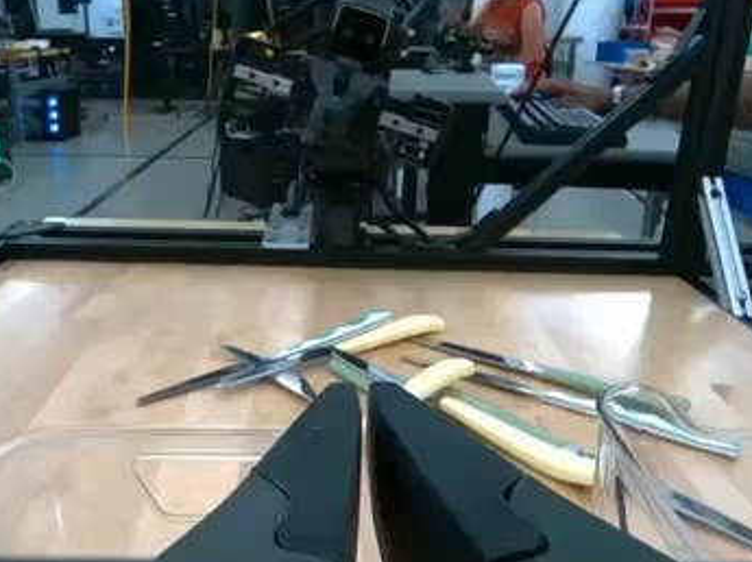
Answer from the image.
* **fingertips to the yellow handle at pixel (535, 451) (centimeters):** 34
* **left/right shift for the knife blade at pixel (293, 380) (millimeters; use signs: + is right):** -14
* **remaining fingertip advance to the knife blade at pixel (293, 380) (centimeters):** 37
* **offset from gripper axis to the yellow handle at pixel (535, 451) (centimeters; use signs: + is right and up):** [13, -17]
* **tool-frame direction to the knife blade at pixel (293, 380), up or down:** down
